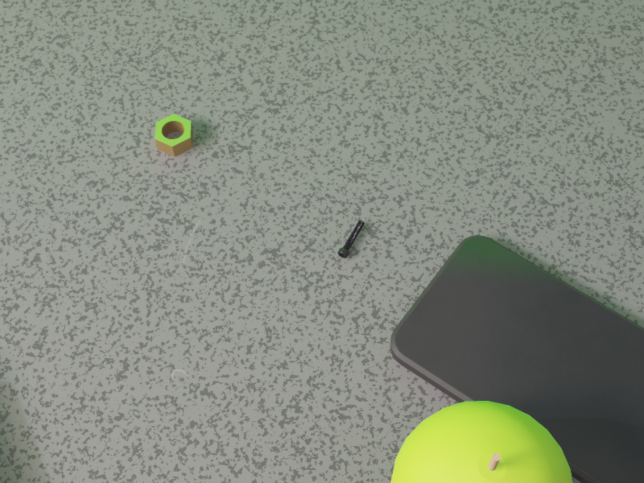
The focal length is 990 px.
Input: From the camera, how far is the nut located at [171, 127]? Answer in mm. No need to be exact.
Output: 456
Input: From the camera, how far is the surface at [416, 19]? Answer in mm. No need to be exact.
Output: 492
Input: From the camera, how far is the bolt located at [350, 241]? Answer in mm. No need to be exact.
Output: 424
Input: From the camera, how far is the surface at [615, 456]? Answer in mm. No need to be exact.
Output: 370
Input: From the camera, how far is the surface at [621, 353]? Answer in mm. No need to be exact.
Output: 390
